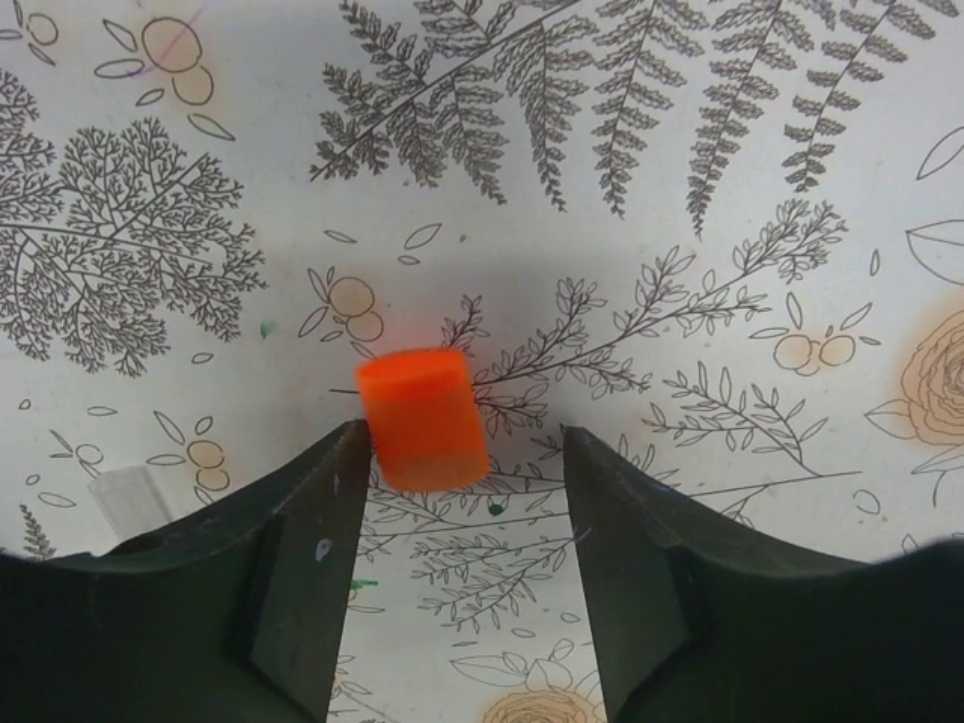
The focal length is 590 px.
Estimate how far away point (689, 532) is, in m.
0.081
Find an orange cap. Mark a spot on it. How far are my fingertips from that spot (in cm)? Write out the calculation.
Where the fingertips would meet: pixel (464, 438), depth ≈ 14.9 cm
Orange cap: pixel (416, 392), depth ≈ 13.7 cm
Ahead = object depth − fingertip depth = 13.7 − 14.9 = -1.2 cm
Right of the fingertips ≈ -1.1 cm
Down from the fingertips ≈ -1.2 cm
Straight-line distance = √(ahead² + right² + down²) = √((-1.2)² + (-1.1)² + (-1.2)²) = 2.0 cm
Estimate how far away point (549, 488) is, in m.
0.158
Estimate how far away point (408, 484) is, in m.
0.148
